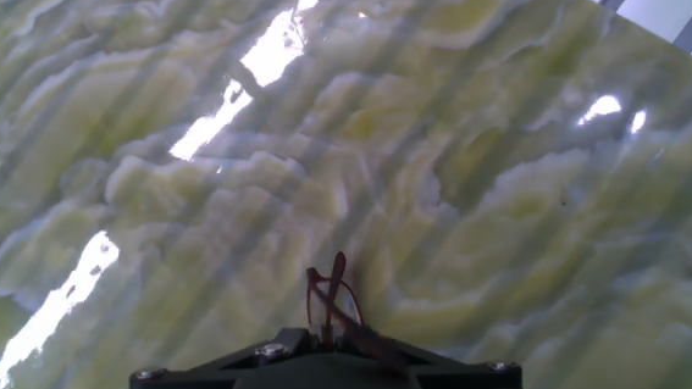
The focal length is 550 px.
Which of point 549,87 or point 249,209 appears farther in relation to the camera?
point 249,209

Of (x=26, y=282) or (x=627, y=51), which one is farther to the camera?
(x=26, y=282)

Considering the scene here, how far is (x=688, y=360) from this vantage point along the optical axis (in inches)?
9.70

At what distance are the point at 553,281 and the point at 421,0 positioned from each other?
161mm

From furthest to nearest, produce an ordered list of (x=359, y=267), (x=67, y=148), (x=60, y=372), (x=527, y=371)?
(x=67, y=148) > (x=60, y=372) > (x=359, y=267) > (x=527, y=371)

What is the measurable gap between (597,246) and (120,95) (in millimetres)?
279

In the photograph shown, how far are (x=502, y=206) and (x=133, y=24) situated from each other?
246 millimetres

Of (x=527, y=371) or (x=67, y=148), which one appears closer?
(x=527, y=371)

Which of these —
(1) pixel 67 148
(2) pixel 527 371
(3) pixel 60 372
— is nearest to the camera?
(2) pixel 527 371

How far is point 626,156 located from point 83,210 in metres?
0.298

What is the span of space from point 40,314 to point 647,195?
33.3cm

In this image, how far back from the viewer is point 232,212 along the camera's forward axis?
0.306 meters

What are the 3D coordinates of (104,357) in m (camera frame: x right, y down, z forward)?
(-0.136, 0.092, 0.311)

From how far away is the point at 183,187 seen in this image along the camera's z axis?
0.316 meters

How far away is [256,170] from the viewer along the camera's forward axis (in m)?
0.307

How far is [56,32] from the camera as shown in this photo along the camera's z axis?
1.159 feet

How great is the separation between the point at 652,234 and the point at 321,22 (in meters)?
0.200

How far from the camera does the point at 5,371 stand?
1.065 ft

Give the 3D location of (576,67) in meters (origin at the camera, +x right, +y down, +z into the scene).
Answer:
(0.114, -0.063, 0.275)

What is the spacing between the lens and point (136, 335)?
1.013 feet

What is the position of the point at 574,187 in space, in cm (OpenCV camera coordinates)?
(10.9, -0.4, 26.7)

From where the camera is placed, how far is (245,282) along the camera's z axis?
0.298 metres

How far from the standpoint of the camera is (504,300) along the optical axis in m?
0.267
